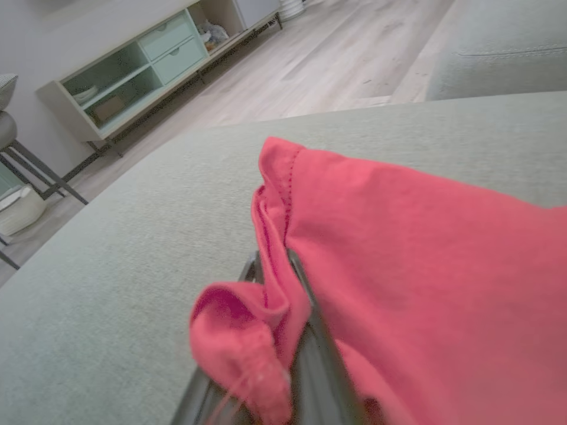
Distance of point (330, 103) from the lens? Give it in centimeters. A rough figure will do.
125 cm.
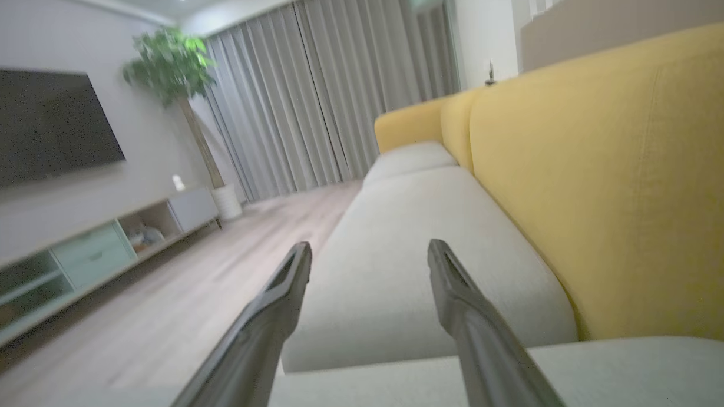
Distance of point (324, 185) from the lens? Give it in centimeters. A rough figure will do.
383 cm.
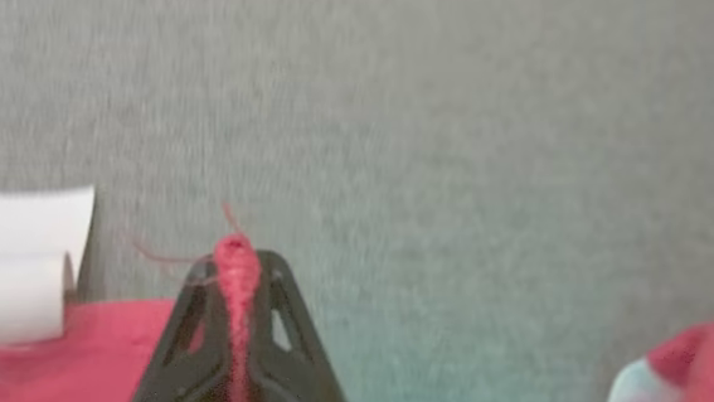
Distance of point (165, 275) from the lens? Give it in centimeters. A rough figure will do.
12 cm.
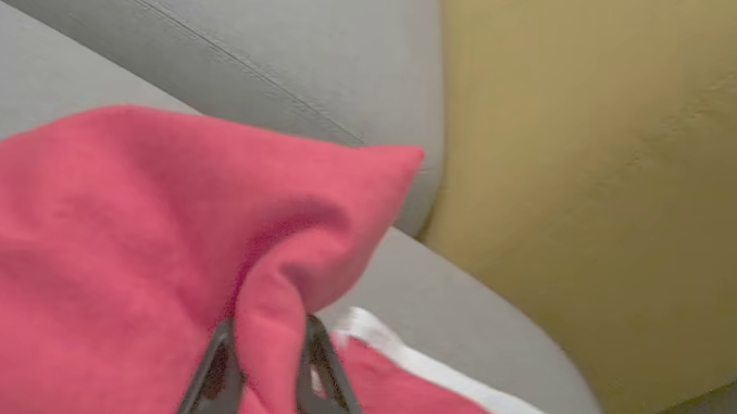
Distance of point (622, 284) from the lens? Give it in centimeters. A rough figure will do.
49 cm.
